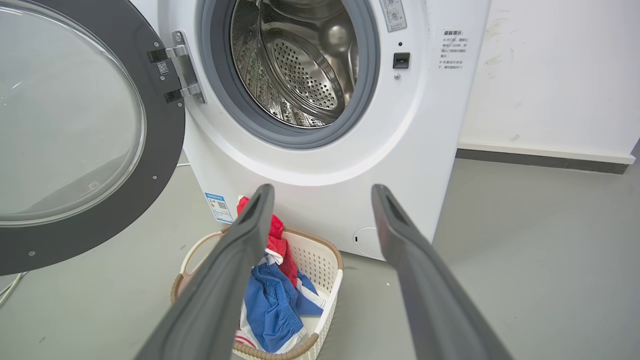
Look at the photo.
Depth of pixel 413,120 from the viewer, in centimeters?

38.5 centimeters

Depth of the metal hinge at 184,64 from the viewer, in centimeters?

49.3 centimeters

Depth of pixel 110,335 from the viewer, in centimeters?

55.1 centimeters

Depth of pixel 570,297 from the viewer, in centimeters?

51.4 centimeters

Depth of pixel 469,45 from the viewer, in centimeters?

30.6 centimeters

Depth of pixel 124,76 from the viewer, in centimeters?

41.8 centimeters

